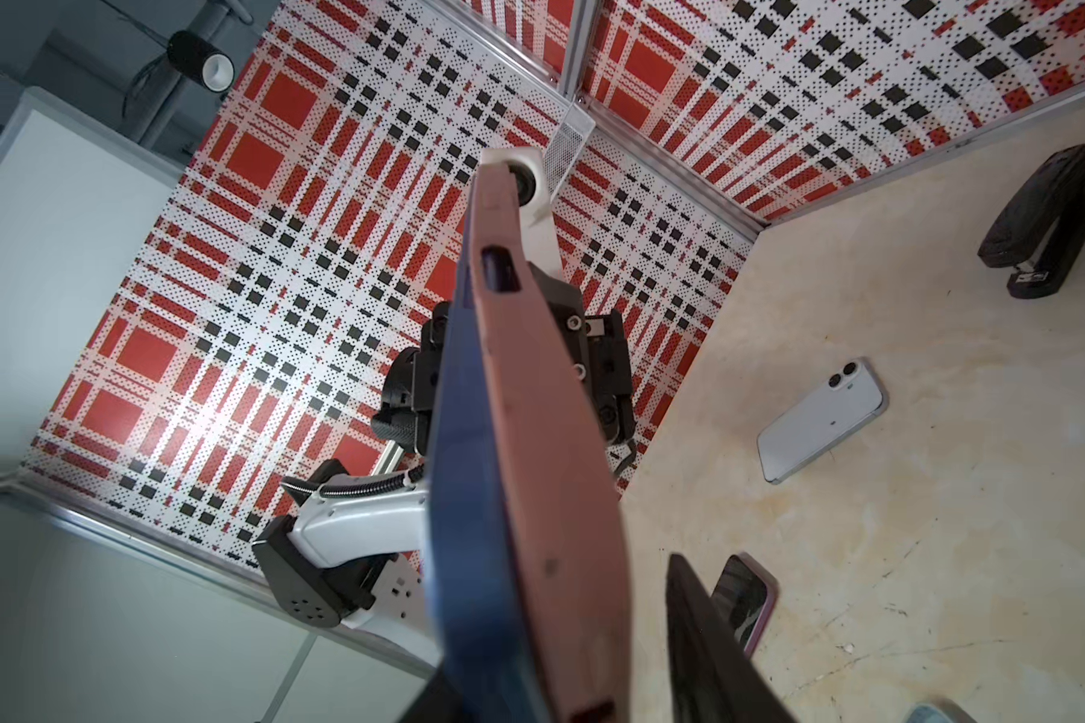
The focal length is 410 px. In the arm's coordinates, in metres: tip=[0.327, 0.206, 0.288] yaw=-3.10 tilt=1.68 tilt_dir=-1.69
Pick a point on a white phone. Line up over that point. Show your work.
White phone: pixel (850, 400)
Where the gripper would land: below the picture
Error right in the picture ≈ 0.082 m
Error up in the picture ≈ 0.295 m
Picture right, in the arm's axes = (cos(yaw), sin(yaw)) = (cos(-3.10), sin(-3.10)) = (-0.999, -0.042)
Picture up, in the arm's axes = (-sin(yaw), cos(yaw)) = (0.042, -0.999)
Move = error right × picture right + error up × picture up = 0.082 × (-0.999, -0.042) + 0.295 × (0.042, -0.999) = (-0.070, -0.298) m
New position = tip + move = (0.327, 0.206) + (-0.070, -0.298) = (0.257, -0.092) m
Distance to move = √((-0.070)² + (-0.298)²) = 0.306 m
Lined up already (within 0.02 m)? 0.306 ≥ 0.02, so no
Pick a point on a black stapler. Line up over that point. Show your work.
Black stapler: pixel (1058, 199)
Where the gripper would land: below the picture
Error right in the picture ≈ 0.267 m
Error up in the picture ≈ 0.225 m
Picture right, in the arm's axes = (cos(yaw), sin(yaw)) = (cos(-3.10), sin(-3.10)) = (-0.999, -0.042)
Picture up, in the arm's axes = (-sin(yaw), cos(yaw)) = (0.042, -0.999)
Move = error right × picture right + error up × picture up = 0.267 × (-0.999, -0.042) + 0.225 × (0.042, -0.999) = (-0.257, -0.236) m
New position = tip + move = (0.327, 0.206) + (-0.257, -0.236) = (0.070, -0.030) m
Distance to move = √((-0.257)² + (-0.236)²) = 0.349 m
Lined up already (within 0.02 m)? 0.349 ≥ 0.02, so no
